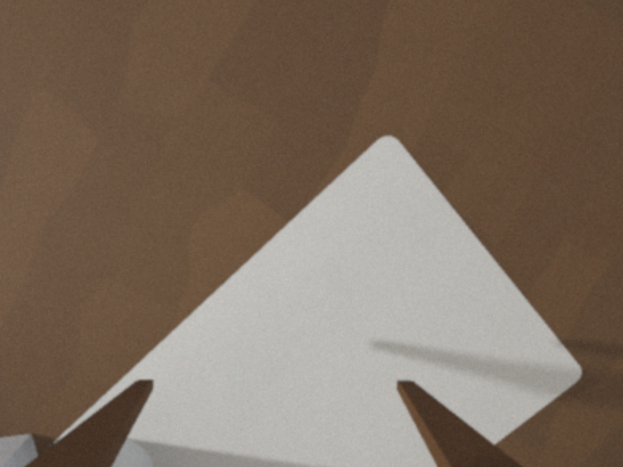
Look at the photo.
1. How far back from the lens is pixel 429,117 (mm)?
223
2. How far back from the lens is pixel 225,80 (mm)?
207
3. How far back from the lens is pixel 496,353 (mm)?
248
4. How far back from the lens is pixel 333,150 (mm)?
219
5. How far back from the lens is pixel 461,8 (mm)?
218
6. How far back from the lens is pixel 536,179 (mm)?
236
